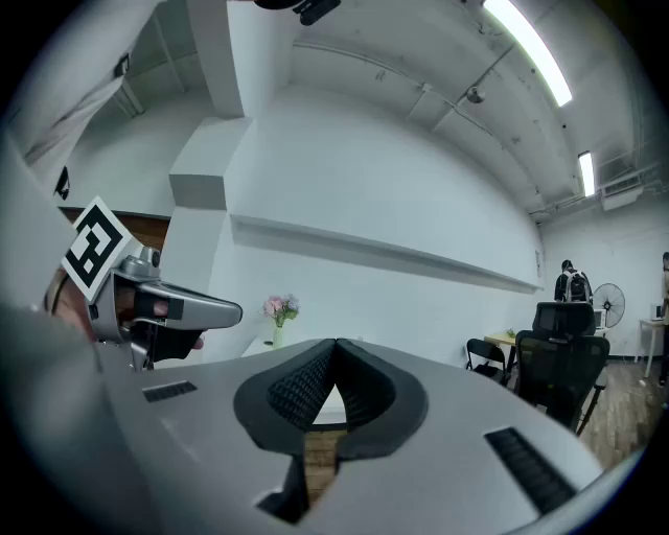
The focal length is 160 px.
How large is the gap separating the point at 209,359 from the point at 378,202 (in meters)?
1.517

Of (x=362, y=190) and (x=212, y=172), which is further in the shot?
(x=362, y=190)

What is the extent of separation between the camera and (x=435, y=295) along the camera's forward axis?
4.063 feet

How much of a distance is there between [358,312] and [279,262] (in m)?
0.635

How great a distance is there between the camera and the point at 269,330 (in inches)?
36.44

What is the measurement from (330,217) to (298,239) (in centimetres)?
27.4

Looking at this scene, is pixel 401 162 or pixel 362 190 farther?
pixel 401 162

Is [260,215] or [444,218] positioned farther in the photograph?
[444,218]

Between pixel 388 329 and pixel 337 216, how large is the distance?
886mm

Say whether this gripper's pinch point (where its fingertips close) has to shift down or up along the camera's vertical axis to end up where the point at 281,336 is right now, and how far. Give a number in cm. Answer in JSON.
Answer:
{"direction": "down", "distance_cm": 35.2}

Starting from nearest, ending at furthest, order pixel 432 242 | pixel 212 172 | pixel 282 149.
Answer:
pixel 212 172 < pixel 282 149 < pixel 432 242

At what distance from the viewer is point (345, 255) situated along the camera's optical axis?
1.112 metres

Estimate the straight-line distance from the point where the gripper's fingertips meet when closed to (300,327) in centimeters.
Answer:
96.5

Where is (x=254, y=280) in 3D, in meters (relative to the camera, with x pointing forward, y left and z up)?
(0.958, 0.526, -0.110)

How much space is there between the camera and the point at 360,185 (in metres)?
1.036

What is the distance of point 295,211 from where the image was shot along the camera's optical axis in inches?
35.86

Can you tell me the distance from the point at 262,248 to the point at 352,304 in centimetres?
72.0

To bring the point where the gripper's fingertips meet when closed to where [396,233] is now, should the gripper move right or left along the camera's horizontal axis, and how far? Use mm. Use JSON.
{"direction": "right", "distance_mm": 427}

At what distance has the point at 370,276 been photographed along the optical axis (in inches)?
44.52

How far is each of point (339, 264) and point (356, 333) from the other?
1.642ft

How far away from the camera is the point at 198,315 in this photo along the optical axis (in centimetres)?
10.3

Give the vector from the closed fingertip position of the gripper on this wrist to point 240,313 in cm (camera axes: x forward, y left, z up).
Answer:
(2.9, 8.4, 0.4)

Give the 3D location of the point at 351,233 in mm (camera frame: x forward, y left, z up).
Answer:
(968, -99, 187)

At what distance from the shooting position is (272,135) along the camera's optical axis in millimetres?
947

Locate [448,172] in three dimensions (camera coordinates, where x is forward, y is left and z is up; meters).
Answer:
(1.331, -1.200, 0.963)

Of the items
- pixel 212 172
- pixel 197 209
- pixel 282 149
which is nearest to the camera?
pixel 212 172

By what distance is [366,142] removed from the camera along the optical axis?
1.124 meters
